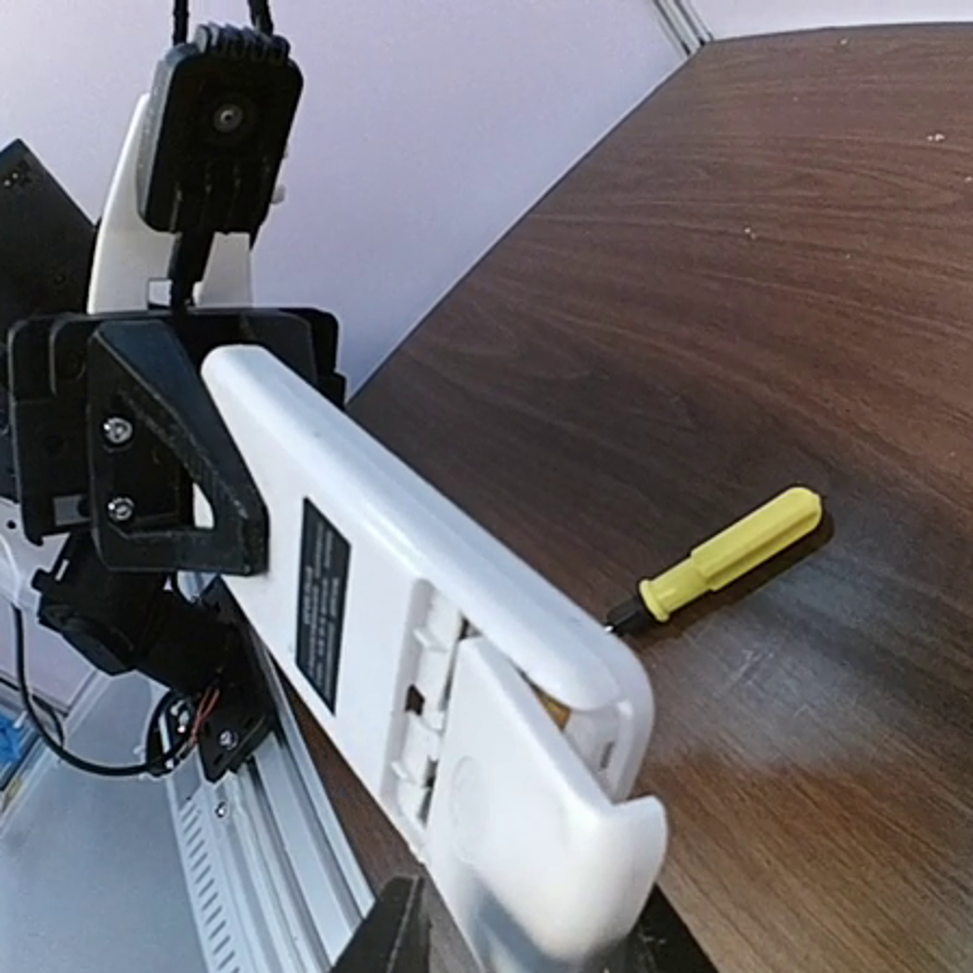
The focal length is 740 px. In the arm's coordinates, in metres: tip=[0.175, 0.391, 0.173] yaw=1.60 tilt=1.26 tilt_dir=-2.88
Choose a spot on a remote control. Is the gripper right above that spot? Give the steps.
Remote control: at (432, 629)
Spot straight below the gripper: (518, 909)
Error right in the image ≈ 0.003 m
Error up in the image ≈ 0.033 m
Image right, in the arm's axes = (cos(yaw), sin(yaw)) = (cos(1.60), sin(1.60)) = (-0.029, 1.000)
Image up, in the arm's axes = (-sin(yaw), cos(yaw)) = (-1.000, -0.029)
Move = error right × image right + error up × image up = 0.003 × (-0.029, 1.000) + 0.033 × (-1.000, -0.029) = (-0.033, 0.002) m
Target = tip + move = (0.175, 0.391) + (-0.033, 0.002) = (0.142, 0.393) m
Length of the move = √((-0.033)² + 0.002²) = 0.033 m
Lined up (within 0.02 m)? 0.033 ≥ 0.02, so no
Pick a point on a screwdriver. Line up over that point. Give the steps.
Screwdriver: at (735, 553)
Spot straight below the gripper: (518, 909)
Error right in the image ≈ 0.005 m
Error up in the image ≈ 0.161 m
Image right, in the arm's axes = (cos(yaw), sin(yaw)) = (cos(1.60), sin(1.60)) = (-0.029, 1.000)
Image up, in the arm's axes = (-sin(yaw), cos(yaw)) = (-1.000, -0.029)
Move = error right × image right + error up × image up = 0.005 × (-0.029, 1.000) + 0.161 × (-1.000, -0.029) = (-0.161, 0.000) m
Target = tip + move = (0.175, 0.391) + (-0.161, 0.000) = (0.014, 0.391) m
Length of the move = √((-0.161)² + 0.000²) = 0.161 m
Lined up to begin with (within 0.02 m)? 0.161 ≥ 0.02, so no
